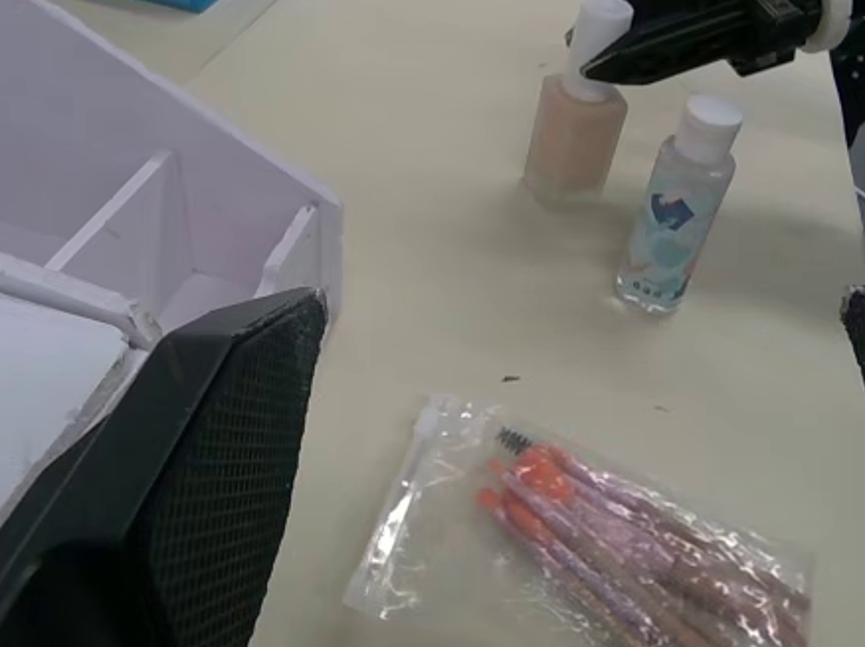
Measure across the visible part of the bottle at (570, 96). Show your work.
Actual size ~ 4.2 cm
Edge pixels: (540, 90), (625, 109)
Size in pixels = sqrt((625 - 540)**2 + (109 - 90)**2) = 87 px
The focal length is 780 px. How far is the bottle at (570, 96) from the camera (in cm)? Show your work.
Depth = focal length * actual size / size in pixels = 780 * 4.2 / 87 = 37.7 cm
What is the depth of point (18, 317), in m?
0.16
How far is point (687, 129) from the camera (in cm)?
30.1
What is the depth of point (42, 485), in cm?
6.0
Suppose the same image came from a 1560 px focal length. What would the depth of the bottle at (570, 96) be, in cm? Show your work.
Depth = focal length * actual size / size in pixels = 1560 * 4.2 / 87 = 75.3 cm
